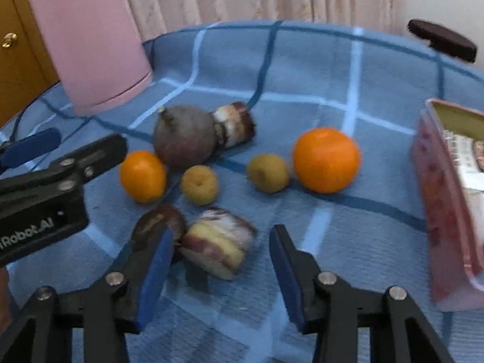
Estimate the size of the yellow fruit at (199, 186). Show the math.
Physical size: about 2.7 cm
Endpoints: (199, 165), (199, 206)
Apparent size = 206 - 165 = 41 px
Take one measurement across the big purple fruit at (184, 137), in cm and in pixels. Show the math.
Physical size: about 4.7 cm
Endpoints: (153, 137), (216, 137)
Apparent size = 216 - 153 = 63 px
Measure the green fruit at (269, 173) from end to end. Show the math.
Physical size: about 2.9 cm
Endpoints: (255, 155), (282, 190)
Apparent size = sqrt((282 - 255)^2 + (190 - 155)^2) = 44 px
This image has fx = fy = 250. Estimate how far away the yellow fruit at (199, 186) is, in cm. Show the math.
Depth = focal length * physical size / apparent size = 250 * 2.7 / 41 = 16.5 cm
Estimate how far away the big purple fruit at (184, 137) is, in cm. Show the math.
Depth = focal length * physical size / apparent size = 250 * 4.7 / 63 = 18.7 cm
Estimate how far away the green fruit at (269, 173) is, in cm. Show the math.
Depth = focal length * physical size / apparent size = 250 * 2.9 / 44 = 16.5 cm
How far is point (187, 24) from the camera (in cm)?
89.3
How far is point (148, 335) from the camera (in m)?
0.111
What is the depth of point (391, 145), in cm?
17.6
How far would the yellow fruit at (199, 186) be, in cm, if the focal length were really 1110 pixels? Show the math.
Depth = focal length * physical size / apparent size = 1110 * 2.7 / 41 = 73.1 cm
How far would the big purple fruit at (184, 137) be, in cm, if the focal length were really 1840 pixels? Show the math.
Depth = focal length * physical size / apparent size = 1840 * 4.7 / 63 = 137.3 cm
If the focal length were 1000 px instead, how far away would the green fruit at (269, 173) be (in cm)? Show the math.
Depth = focal length * physical size / apparent size = 1000 * 2.9 / 44 = 65.9 cm
